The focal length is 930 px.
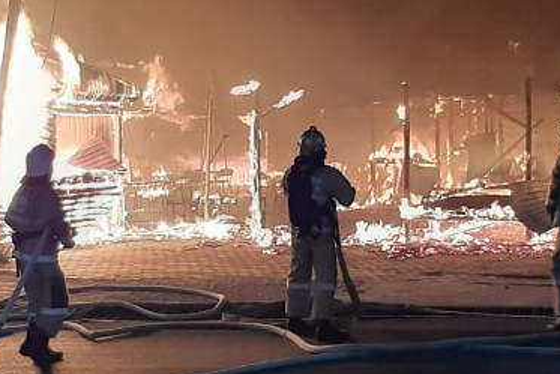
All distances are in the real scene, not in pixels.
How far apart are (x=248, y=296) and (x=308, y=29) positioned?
17296 millimetres

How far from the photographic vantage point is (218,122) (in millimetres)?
30584

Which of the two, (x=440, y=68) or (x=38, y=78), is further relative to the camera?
(x=440, y=68)

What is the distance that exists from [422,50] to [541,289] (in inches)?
539

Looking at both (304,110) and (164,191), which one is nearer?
(164,191)

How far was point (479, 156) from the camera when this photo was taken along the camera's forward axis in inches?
890

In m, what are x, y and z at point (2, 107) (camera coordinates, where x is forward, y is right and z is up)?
(12.85, -3.87, 1.11)

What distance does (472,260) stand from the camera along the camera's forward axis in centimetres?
1204

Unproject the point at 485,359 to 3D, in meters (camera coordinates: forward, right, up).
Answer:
(6.37, 1.40, -1.18)

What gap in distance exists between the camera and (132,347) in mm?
7261

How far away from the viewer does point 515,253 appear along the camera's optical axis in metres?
12.8

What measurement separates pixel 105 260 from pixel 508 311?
21.9 ft

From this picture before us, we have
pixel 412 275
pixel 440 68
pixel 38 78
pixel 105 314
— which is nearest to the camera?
pixel 105 314

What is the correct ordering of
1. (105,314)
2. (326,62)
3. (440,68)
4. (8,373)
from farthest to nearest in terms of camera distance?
(326,62) > (440,68) > (105,314) > (8,373)

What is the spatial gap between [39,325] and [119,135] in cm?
1313

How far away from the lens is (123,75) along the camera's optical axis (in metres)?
22.9

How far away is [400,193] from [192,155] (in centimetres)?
1323

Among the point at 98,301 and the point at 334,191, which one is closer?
the point at 334,191

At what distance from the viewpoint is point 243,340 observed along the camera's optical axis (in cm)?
752

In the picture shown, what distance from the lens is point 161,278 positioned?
1102cm

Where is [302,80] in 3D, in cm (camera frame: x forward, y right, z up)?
(2606, 63, 300)

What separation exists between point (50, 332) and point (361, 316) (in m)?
2.98

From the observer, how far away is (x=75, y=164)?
16.5 meters
